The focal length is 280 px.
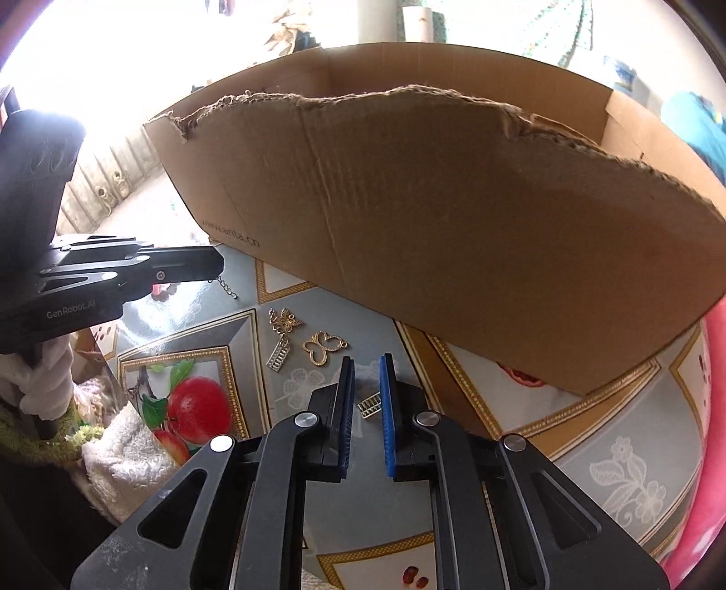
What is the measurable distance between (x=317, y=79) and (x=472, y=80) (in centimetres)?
14.6

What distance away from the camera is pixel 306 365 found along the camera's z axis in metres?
0.120

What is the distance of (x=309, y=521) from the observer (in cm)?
7.9

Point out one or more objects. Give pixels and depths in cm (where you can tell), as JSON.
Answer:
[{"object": "thin chain", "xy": [225, 285]}, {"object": "small charm", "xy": [369, 405], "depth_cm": 10.6}]

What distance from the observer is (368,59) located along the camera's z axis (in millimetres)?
183

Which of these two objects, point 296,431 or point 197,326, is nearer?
point 296,431

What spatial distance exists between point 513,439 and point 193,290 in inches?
7.47

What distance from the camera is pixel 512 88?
0.149m

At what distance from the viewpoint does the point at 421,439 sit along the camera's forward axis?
0.071 meters

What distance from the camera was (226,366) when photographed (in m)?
0.116

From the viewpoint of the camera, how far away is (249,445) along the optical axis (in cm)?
6.6

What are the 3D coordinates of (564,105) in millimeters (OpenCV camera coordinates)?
(148, -147, 134)

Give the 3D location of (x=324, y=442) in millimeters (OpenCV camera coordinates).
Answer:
(-13, 39, 68)

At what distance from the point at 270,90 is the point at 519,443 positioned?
277 mm

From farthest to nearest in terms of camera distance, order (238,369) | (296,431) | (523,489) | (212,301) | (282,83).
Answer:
(282,83) > (212,301) > (238,369) > (296,431) > (523,489)

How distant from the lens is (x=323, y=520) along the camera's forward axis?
7.9 cm

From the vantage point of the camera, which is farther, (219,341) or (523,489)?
(219,341)

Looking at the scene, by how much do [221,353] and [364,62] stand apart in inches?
10.31
